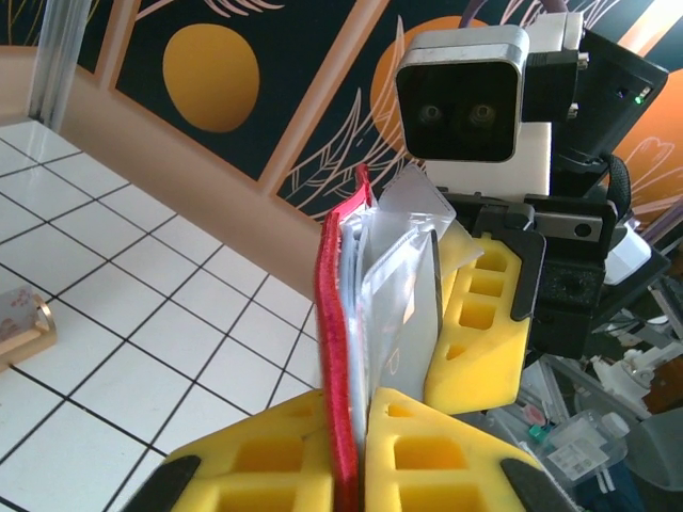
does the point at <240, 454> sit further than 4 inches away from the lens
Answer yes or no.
No
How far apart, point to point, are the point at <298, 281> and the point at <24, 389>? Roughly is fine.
Approximately 20 inches
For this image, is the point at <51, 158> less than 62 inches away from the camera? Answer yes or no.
Yes
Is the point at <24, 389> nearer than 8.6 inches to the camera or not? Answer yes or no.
No
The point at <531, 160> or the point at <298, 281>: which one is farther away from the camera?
The point at <298, 281>
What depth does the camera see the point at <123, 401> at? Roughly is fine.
Approximately 18 inches
